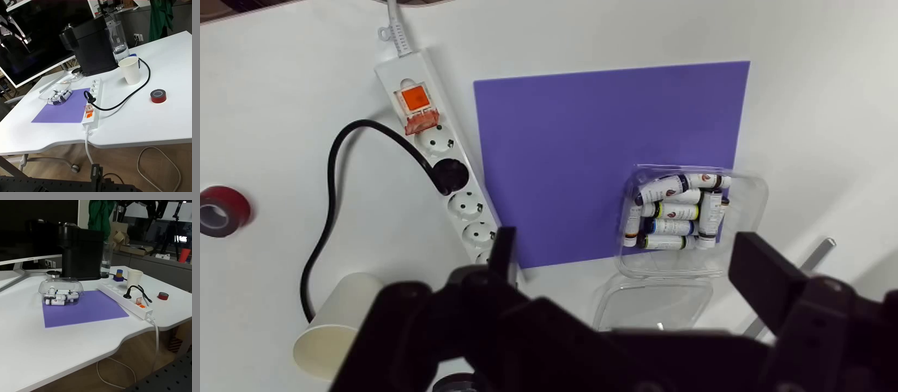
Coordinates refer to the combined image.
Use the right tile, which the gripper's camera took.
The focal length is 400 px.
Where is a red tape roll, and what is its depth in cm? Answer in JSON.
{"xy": [238, 206], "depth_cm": 43.5}
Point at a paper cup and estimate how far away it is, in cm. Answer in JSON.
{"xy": [344, 305], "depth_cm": 45.0}
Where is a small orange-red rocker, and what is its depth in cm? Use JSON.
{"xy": [416, 98], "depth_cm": 39.5}
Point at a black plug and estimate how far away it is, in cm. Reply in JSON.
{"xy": [451, 175], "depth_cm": 42.3}
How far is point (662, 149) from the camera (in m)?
0.507
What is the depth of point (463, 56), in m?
0.420
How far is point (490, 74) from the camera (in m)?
0.432
